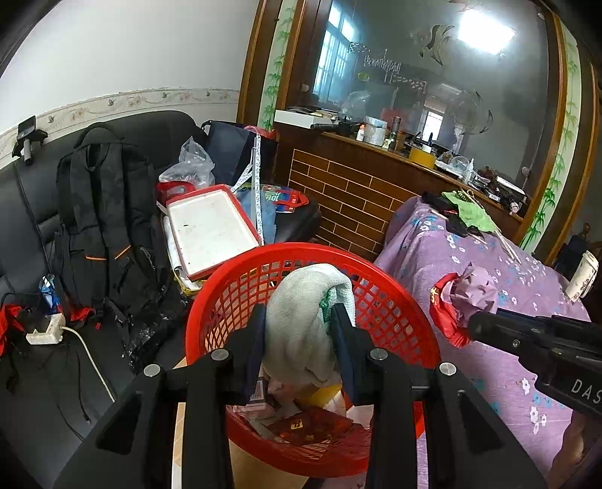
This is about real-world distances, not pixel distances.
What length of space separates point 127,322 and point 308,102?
4.046 feet

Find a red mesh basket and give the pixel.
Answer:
(391, 301)

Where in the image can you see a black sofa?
(30, 211)

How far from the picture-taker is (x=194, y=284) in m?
0.542

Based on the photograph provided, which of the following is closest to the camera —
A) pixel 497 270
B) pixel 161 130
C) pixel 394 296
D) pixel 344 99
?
pixel 394 296

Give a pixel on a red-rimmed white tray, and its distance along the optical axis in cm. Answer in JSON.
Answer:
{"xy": [211, 230], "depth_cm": 62.3}

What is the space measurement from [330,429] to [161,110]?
1320mm

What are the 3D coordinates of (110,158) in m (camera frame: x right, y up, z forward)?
(-0.448, 0.217, 0.379)

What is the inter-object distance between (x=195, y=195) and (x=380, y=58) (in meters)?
1.009

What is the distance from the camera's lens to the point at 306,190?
3.497ft

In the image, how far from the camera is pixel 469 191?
0.553m

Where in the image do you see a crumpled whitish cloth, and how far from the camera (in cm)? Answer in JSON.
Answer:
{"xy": [301, 324], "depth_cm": 9.7}

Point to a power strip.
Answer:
[45,333]

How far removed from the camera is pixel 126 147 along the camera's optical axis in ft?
1.364

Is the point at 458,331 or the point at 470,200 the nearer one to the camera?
the point at 458,331

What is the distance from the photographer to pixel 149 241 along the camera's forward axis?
511mm

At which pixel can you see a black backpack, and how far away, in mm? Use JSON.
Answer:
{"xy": [102, 211], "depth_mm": 401}

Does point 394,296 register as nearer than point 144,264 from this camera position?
Yes

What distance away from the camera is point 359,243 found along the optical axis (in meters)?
1.022

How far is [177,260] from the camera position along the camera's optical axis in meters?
0.546

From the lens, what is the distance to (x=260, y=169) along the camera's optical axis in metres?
1.029

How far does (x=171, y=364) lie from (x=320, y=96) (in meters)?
1.265

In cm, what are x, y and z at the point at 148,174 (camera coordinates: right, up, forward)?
(-39.6, 19.7, 48.7)
